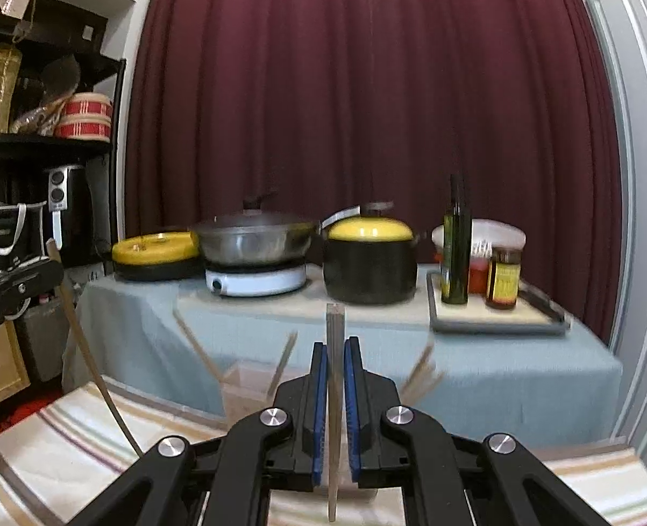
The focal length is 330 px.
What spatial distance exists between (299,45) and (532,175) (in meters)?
0.868

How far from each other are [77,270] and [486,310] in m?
1.221

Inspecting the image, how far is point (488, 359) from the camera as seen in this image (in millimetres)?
489

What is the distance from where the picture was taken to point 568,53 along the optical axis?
0.598m

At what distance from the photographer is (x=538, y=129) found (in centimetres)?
79.3

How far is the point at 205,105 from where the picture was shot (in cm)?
109.8

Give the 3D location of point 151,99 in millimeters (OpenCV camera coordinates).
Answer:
(-693, -660, 1077)

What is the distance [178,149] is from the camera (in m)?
1.142

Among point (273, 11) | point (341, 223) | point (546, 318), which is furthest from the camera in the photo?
point (273, 11)

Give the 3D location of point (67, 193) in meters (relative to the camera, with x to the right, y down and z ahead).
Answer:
(-0.837, -0.232, 0.819)

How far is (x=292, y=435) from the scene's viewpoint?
0.074m

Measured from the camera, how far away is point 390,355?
54.4cm

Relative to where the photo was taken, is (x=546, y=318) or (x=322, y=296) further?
(x=322, y=296)

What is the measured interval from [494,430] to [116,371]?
863 mm

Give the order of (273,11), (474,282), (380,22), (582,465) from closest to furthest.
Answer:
(582,465) → (474,282) → (380,22) → (273,11)

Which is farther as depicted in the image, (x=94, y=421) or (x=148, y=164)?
(x=148, y=164)

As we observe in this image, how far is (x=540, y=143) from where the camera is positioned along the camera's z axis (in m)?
0.800

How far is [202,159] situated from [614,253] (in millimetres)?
1419

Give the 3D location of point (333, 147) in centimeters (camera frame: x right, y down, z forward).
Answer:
(3.0, -38.3, 104.4)

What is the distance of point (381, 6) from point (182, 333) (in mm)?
1138

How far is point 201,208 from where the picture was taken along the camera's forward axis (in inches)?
47.26

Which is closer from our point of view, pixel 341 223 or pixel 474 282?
pixel 474 282

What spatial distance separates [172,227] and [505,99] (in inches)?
47.89
